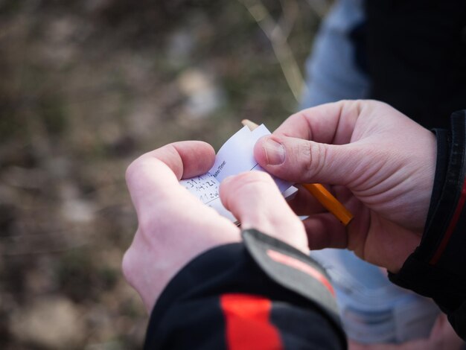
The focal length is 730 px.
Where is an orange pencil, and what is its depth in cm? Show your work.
Position in the image: (318, 192)
Endpoints: (244, 119), (350, 220)
Size in pixels = √((350 − 244)² + (220 − 119)²) = 146 px
Physical size ≈ 8.7 cm
Distance = focal length × physical size ÷ size in pixels = 730 × 8.7 ÷ 146 = 43.5 cm
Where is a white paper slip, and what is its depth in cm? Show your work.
Position in the image: (231, 166)
Endpoints: (196, 196), (269, 133)
Size in pixels = √((269 − 196)² + (196 − 133)²) = 96 px
Physical size ≈ 5.4 cm
Distance = focal length × physical size ÷ size in pixels = 730 × 5.4 ÷ 96 = 41.1 cm
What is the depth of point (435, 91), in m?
0.541
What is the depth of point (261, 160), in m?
0.403
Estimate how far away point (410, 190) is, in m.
0.415
